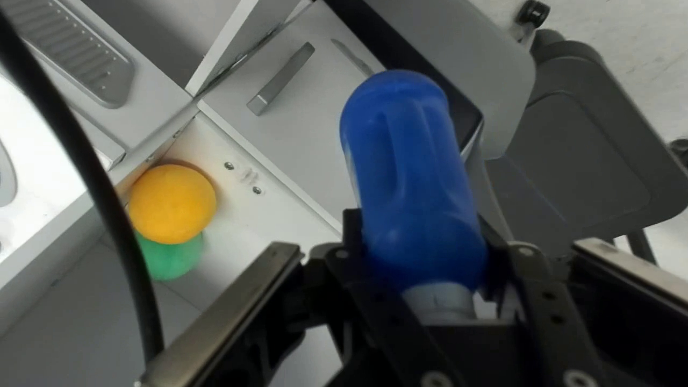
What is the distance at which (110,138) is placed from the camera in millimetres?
236

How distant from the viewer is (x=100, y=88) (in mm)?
245

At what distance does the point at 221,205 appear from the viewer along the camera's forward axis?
14.29 inches

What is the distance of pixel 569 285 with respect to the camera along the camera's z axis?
11.6 cm

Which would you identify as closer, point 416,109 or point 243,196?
point 416,109

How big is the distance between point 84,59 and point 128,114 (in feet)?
0.136

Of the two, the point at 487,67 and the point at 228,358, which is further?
the point at 487,67

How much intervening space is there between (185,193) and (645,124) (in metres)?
0.778

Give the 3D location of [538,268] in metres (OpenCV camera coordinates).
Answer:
(0.057, 0.022, 0.116)

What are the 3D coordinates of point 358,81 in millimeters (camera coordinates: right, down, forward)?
(17, -131, 458)

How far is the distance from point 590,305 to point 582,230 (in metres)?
0.888

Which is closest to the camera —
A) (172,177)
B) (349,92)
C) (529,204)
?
(172,177)

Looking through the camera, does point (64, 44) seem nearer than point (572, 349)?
No

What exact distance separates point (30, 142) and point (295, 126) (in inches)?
7.41

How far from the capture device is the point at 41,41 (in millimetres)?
231

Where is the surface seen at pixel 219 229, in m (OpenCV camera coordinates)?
(-0.123, 0.035, 0.389)

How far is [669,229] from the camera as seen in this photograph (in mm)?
1144

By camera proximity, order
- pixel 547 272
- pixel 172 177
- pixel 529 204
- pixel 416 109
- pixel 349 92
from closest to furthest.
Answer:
1. pixel 547 272
2. pixel 416 109
3. pixel 172 177
4. pixel 349 92
5. pixel 529 204

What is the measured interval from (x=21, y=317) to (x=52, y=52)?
0.288 m

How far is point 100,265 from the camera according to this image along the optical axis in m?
0.447

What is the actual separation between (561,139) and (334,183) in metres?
0.596

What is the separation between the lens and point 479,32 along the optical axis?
35.1 centimetres

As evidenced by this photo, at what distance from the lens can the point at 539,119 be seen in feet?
2.452
